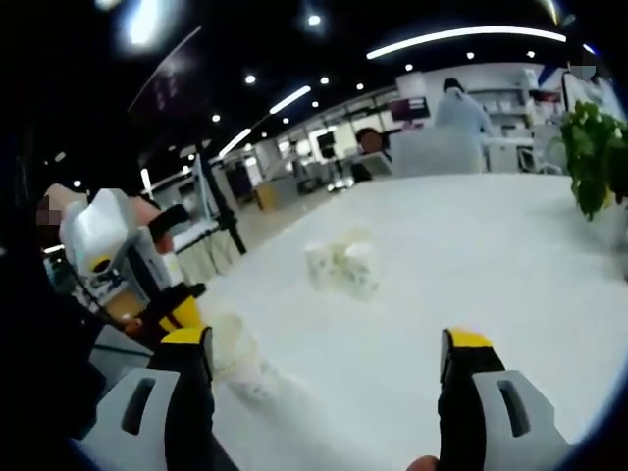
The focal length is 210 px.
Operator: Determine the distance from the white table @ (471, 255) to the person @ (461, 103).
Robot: 215.6 centimeters
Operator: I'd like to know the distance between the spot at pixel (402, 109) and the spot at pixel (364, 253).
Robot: 295.6 centimeters
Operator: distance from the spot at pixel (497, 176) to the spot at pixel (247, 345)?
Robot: 106.1 centimeters
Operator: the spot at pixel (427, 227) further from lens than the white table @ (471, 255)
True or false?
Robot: true
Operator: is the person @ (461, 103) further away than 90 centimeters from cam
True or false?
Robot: true
